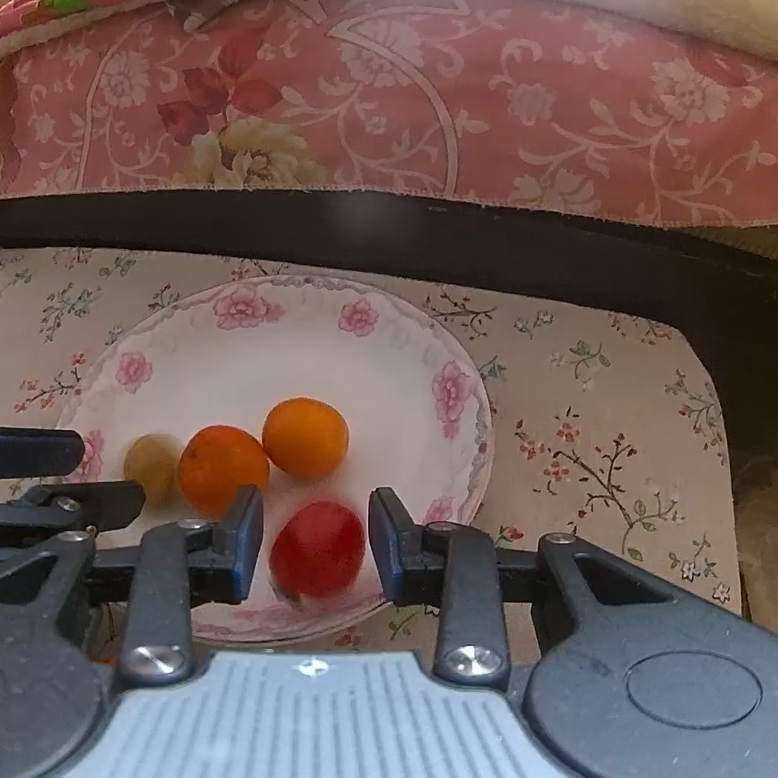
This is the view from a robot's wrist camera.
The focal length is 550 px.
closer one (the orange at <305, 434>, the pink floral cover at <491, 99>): orange
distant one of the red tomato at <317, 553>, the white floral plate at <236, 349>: white floral plate
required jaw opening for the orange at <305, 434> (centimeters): 3.4
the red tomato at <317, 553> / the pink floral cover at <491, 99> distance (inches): 9.1
